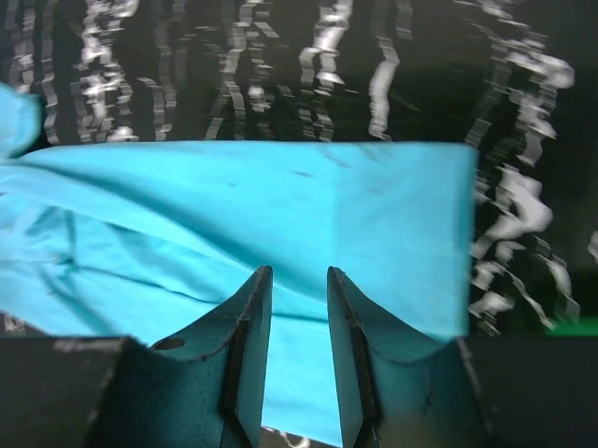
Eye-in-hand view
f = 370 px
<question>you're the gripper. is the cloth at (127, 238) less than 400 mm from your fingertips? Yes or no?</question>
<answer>yes</answer>
